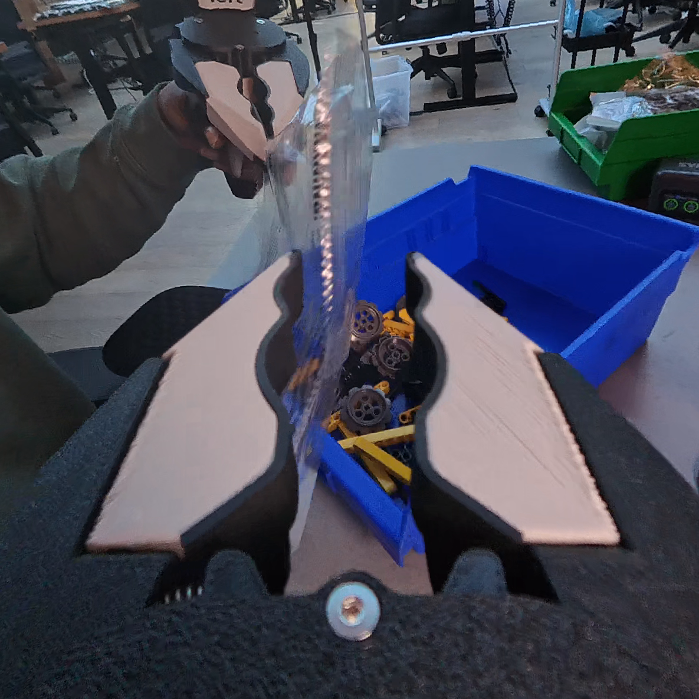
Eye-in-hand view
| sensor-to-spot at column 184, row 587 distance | 6.7 cm |
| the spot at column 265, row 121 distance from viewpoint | 28.0 cm |
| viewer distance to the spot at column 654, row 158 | 50.3 cm |
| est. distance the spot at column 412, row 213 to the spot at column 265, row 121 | 18.4 cm |
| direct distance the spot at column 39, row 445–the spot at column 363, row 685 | 40.9 cm |
